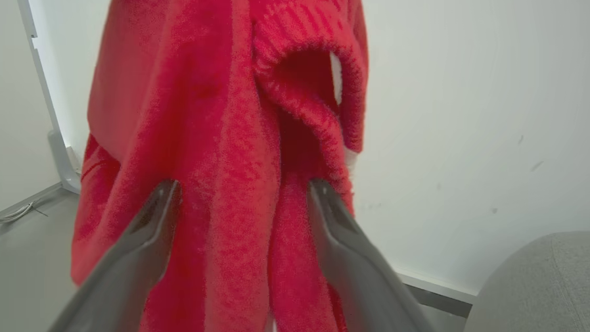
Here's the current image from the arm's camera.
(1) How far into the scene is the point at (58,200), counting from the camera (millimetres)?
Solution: 956 millimetres
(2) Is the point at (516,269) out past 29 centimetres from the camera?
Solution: yes
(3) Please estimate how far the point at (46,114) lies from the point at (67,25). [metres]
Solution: 0.258 metres
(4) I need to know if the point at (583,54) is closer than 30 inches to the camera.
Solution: yes
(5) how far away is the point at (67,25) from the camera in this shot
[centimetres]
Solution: 76.5 centimetres
